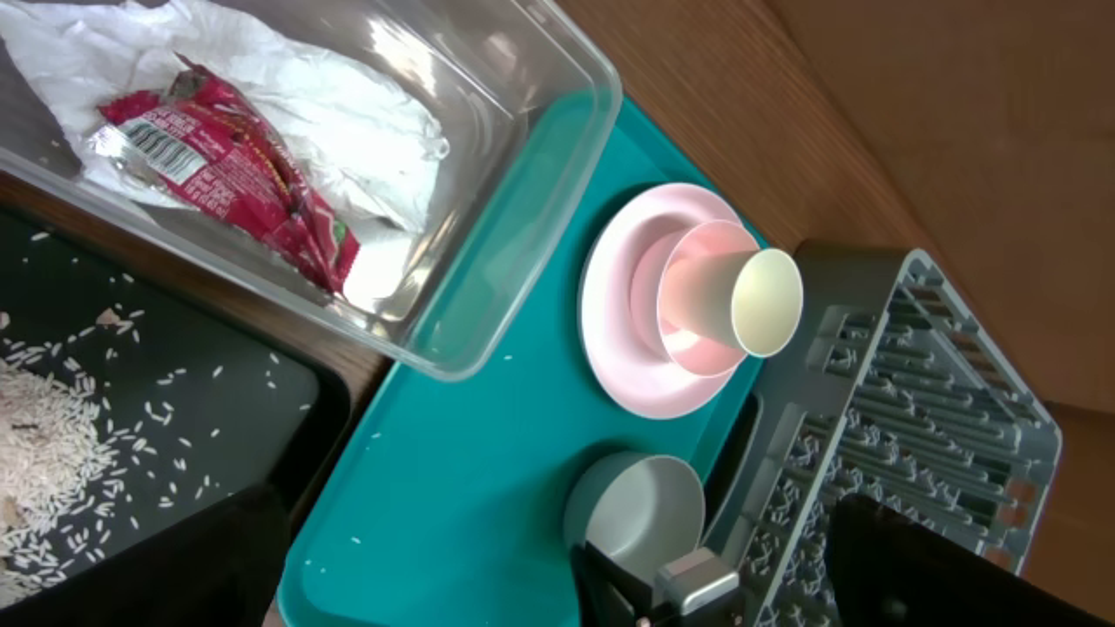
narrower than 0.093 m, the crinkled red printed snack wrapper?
Yes

